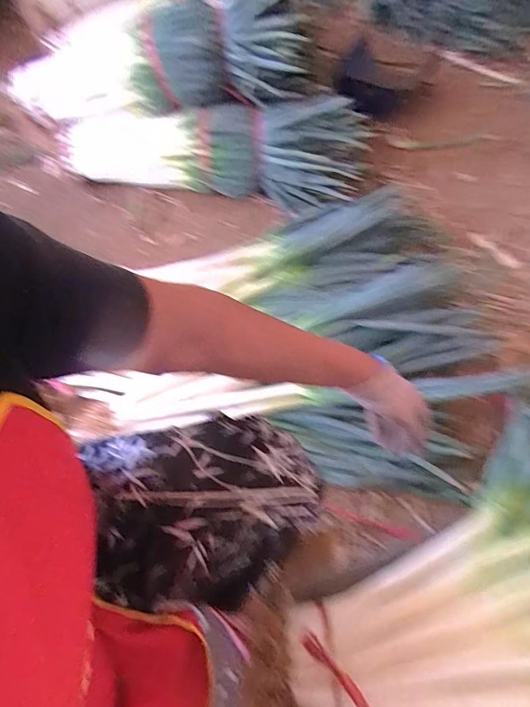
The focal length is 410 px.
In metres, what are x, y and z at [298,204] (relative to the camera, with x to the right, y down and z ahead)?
(0.105, -0.464, 1.277)

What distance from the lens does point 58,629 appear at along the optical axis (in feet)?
0.856

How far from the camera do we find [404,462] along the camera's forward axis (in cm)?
79.4

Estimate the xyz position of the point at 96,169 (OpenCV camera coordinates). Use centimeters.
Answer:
(-54.4, -59.2, 132.3)

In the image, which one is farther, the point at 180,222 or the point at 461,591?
the point at 180,222

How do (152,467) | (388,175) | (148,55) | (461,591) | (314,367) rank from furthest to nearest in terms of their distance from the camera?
(388,175) > (148,55) > (461,591) > (314,367) > (152,467)

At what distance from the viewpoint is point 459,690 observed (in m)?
0.466

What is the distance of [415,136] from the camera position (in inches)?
66.13

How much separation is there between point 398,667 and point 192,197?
4.129 feet

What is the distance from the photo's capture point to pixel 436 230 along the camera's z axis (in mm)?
1203

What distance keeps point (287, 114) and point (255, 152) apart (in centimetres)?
13.1

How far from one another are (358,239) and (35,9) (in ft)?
4.480

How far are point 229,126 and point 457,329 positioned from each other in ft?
2.845

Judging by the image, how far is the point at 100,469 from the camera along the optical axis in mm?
367

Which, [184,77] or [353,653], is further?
[184,77]

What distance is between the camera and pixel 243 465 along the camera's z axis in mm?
322

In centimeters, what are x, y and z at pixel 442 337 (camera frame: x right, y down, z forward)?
(36.7, -3.3, 85.0)

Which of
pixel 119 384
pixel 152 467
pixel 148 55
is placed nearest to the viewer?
pixel 152 467

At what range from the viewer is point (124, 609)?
0.372 meters

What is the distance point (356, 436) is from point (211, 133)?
96.3 cm

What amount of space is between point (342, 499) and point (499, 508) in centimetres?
26.7

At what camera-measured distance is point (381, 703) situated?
466mm

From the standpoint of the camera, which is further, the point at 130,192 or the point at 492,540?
the point at 130,192
